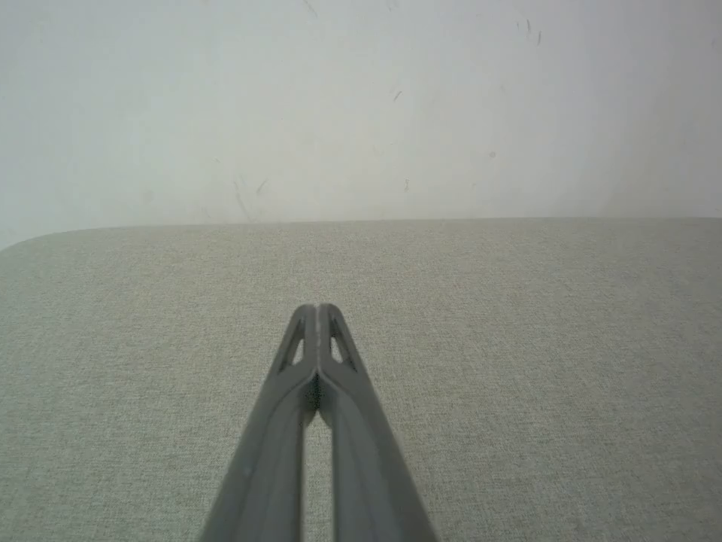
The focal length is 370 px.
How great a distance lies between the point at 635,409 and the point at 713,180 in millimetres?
645

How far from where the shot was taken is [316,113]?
0.52 m

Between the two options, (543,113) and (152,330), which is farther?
(543,113)

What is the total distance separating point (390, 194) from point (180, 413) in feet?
1.53

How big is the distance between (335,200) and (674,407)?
0.47 m

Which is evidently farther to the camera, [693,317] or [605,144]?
[605,144]

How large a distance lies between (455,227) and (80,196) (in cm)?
57.2

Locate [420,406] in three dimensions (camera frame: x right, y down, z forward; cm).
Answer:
(3.4, 8.0, 22.3)

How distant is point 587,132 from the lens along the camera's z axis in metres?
0.57

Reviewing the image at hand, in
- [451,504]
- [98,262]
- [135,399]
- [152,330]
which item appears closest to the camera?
[451,504]

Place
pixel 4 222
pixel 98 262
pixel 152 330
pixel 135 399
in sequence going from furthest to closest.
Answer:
pixel 4 222, pixel 98 262, pixel 152 330, pixel 135 399

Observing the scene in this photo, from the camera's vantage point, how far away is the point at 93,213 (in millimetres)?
567

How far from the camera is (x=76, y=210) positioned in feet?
1.84

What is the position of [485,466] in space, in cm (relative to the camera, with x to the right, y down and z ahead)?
(6.4, 10.2, 20.0)

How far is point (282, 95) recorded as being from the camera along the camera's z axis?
497 mm

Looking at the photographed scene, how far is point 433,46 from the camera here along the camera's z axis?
18.93 inches

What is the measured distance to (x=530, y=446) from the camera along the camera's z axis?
0.21m

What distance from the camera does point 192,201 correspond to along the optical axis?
22.56 inches

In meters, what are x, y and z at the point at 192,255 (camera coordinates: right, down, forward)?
(-0.174, -0.015, 0.369)

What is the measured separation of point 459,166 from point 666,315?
354 mm

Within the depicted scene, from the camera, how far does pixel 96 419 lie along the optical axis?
0.677 feet

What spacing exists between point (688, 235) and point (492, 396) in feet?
1.25

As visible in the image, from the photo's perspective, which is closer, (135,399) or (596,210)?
(135,399)
